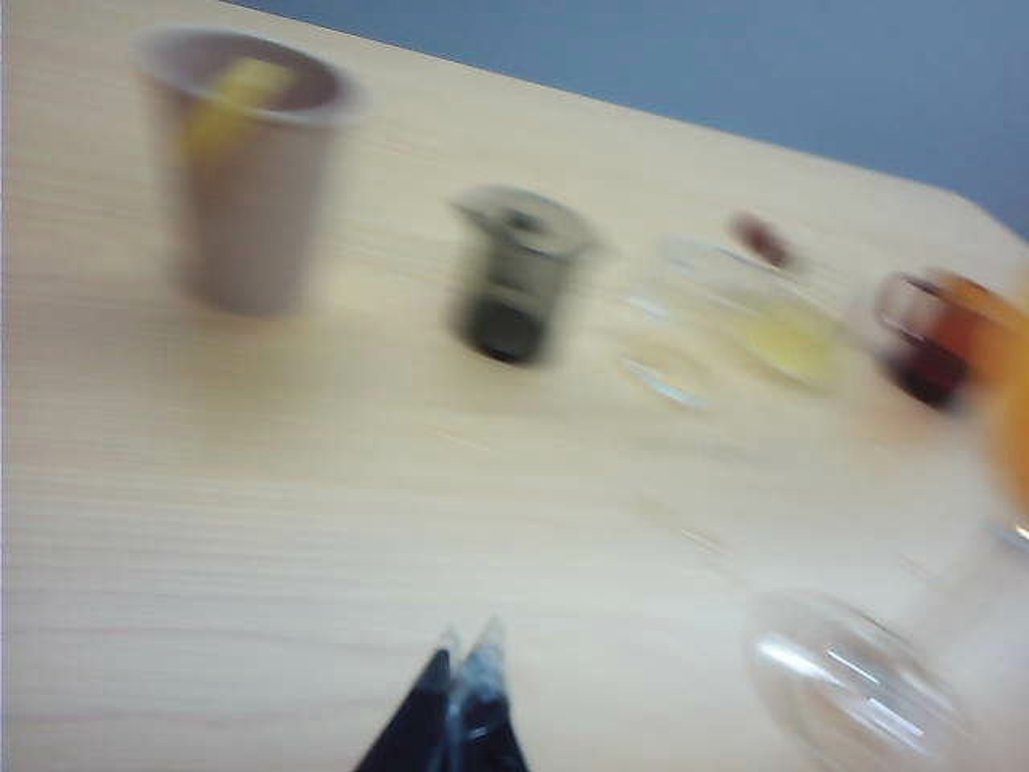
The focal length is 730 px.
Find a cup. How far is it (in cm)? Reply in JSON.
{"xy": [251, 197], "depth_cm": 26.7}
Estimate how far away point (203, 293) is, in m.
0.300
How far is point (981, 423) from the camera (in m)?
0.448
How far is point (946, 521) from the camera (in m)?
0.357
